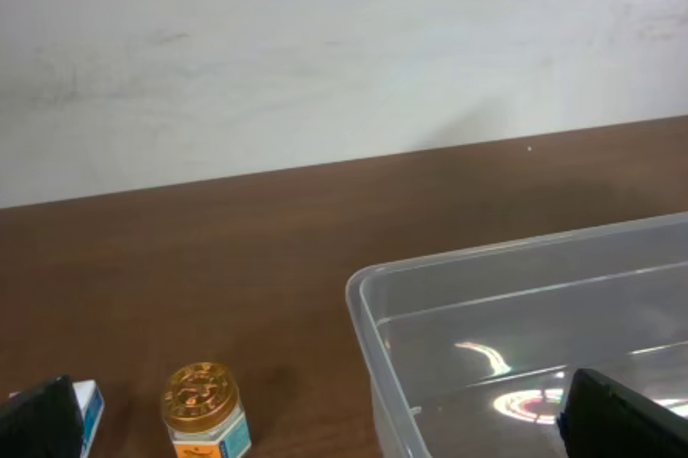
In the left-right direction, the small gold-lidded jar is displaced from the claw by 6 centimeters left.
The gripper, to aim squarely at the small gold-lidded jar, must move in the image down.
